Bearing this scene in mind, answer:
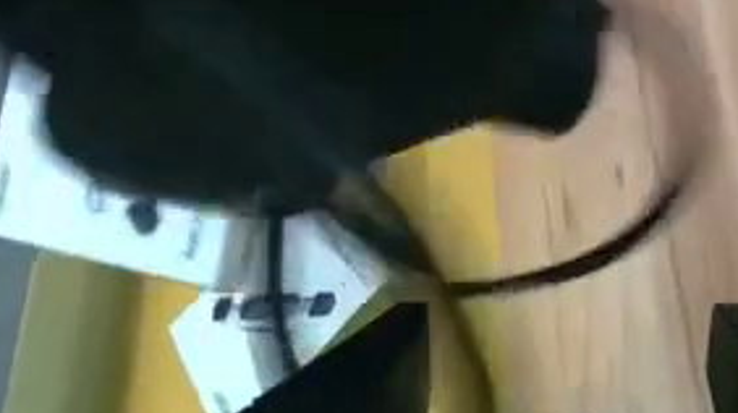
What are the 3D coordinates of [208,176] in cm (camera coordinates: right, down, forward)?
(-2.8, -0.6, 16.1)

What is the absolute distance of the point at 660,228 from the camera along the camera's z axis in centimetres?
33.8

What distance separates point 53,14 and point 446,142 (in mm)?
335

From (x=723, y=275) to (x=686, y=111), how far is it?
78 mm

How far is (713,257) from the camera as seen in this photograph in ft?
1.05

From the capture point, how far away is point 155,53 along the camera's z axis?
105 millimetres

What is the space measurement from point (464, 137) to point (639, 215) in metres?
0.11

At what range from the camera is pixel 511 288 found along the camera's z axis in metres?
0.37

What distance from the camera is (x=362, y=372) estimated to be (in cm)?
8.4

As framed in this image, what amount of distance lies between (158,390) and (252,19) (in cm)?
41.3

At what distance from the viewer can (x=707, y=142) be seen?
33.9cm

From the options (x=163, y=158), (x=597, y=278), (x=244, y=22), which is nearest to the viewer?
(x=244, y=22)

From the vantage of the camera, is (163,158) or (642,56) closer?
(163,158)

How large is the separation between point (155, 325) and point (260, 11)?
0.43m

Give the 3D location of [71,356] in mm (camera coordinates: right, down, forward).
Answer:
(-155, 80, 481)

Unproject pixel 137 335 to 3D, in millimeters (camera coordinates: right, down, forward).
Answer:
(-130, 74, 511)

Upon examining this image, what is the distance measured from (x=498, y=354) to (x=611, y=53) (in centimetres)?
15.0

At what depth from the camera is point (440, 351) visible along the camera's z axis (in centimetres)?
38.3

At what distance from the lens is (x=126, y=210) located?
12.20 inches

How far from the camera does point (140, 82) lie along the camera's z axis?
0.366ft

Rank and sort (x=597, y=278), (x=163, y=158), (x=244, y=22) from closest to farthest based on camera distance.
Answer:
(x=244, y=22)
(x=163, y=158)
(x=597, y=278)
